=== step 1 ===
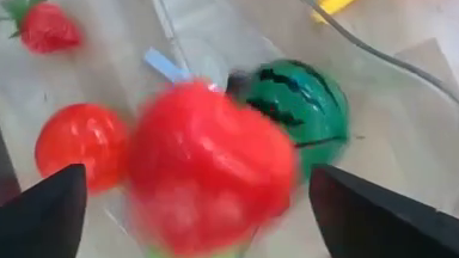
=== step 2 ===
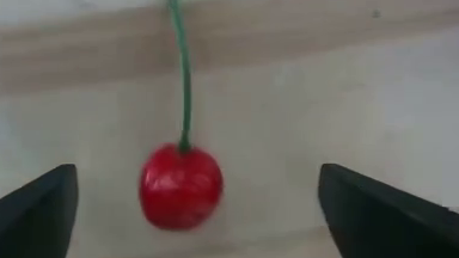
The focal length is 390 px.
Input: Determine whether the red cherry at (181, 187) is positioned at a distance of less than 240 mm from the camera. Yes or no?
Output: yes
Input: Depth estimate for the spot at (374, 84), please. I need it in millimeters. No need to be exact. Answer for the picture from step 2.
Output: 117 mm
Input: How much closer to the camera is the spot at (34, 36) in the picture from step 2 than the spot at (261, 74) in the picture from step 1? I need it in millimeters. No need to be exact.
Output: 88 mm
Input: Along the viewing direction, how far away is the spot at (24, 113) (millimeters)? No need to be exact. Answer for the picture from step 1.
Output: 251 mm
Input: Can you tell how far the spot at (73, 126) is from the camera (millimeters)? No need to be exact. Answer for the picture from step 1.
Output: 206 mm
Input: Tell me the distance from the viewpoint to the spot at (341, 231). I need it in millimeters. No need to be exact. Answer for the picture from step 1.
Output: 98 mm
